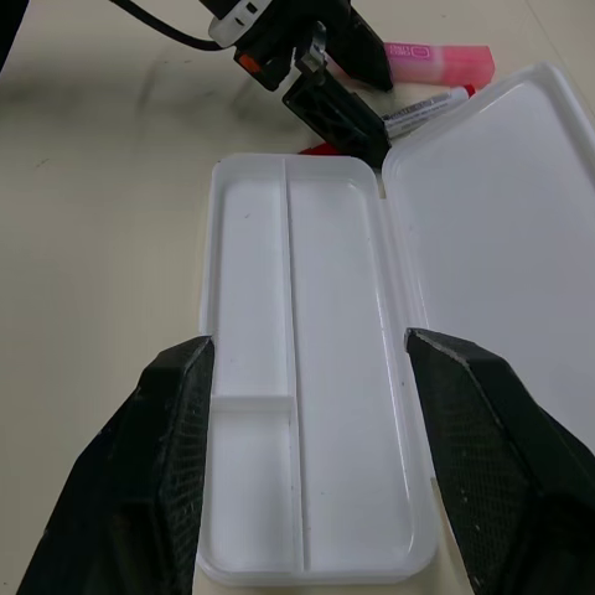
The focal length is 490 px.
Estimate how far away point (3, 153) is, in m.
0.28
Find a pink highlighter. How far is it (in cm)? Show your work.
Position in the image: (433, 65)
Opposite edges: (391, 64), (494, 67)
Span in pixels = √((494 - 391)² + (67 - 64)²) = 103 px
Real span ≈ 7.0 cm
Depth = focal length × real span / span in pixels = 490 × 7.0 / 103 = 33.3 cm
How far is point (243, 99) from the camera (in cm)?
30.0
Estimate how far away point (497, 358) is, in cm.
7.8
